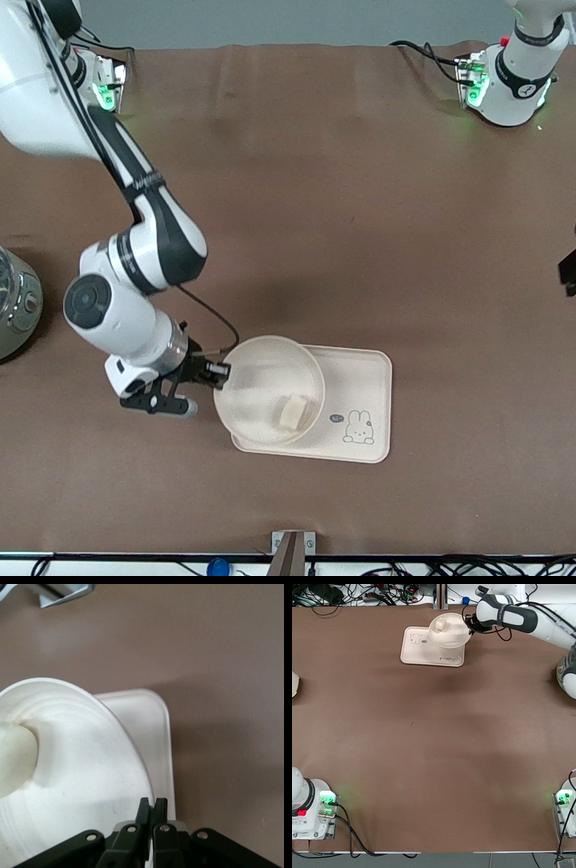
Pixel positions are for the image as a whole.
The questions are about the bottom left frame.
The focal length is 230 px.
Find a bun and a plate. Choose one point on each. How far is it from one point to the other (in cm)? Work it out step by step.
Bun: pixel (2, 761), depth ≈ 18.6 cm
Plate: pixel (79, 779), depth ≈ 19.0 cm
Gap in the image plane ≈ 6.4 cm
Depth gap = 19.0 − 18.6 = 0.4 cm
Straight-line distance = √(gap in the image plane² + depth gap²) = √(6.4² + 0.4²) = 6.4 cm
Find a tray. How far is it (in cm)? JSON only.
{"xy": [155, 732], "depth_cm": 25.5}
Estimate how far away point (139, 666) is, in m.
0.265
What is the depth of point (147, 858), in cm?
12.8
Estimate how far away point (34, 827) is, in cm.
20.8
